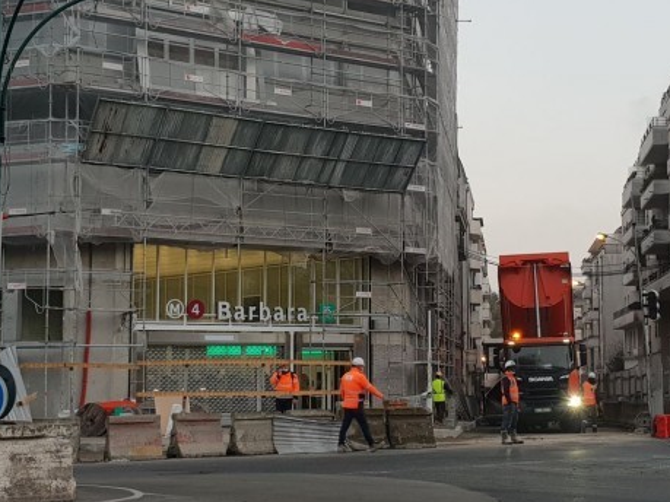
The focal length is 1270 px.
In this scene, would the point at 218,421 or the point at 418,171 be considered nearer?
the point at 218,421

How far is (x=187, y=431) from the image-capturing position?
2483cm

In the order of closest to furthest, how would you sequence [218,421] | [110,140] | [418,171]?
[218,421]
[110,140]
[418,171]

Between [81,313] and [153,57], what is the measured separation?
24.2 ft

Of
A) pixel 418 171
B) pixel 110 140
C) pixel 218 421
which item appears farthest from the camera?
pixel 418 171

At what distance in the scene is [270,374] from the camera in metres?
35.8

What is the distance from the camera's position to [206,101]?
35.8m

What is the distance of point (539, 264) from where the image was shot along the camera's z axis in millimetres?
35299

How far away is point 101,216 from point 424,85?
1173 cm

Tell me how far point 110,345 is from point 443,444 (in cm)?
987

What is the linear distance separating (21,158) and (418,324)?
13788 mm

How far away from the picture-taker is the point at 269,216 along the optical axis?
3670 centimetres

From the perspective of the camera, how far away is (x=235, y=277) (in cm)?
3674

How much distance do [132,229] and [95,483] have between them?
701 inches

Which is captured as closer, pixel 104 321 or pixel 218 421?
pixel 218 421

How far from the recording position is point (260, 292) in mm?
37030

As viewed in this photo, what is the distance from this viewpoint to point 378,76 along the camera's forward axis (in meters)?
39.7

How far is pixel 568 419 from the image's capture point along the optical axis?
1345 inches

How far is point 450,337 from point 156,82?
868 inches

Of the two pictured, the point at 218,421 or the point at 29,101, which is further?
the point at 29,101

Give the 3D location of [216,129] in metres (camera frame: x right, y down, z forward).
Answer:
(-3.26, -3.36, 34.91)

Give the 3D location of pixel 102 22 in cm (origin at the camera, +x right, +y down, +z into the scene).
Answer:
(-638, -628, 3477)

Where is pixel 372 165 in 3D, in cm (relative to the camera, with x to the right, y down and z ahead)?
(113, -253, 3761)
